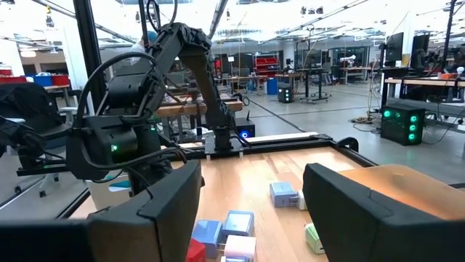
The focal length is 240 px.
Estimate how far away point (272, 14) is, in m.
5.34
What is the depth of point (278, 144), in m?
0.81
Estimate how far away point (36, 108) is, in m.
2.63
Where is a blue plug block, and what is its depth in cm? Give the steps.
Location: (237, 226)
Endpoints: (224, 223), (253, 223)
Size in the image = 253 − 224 = 29 px
Physical size ≈ 4.8 cm
Distance = focal length × physical size ÷ size in the image = 240 × 4.8 ÷ 29 = 39.7 cm
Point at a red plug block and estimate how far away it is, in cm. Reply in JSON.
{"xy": [196, 251], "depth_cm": 31.6}
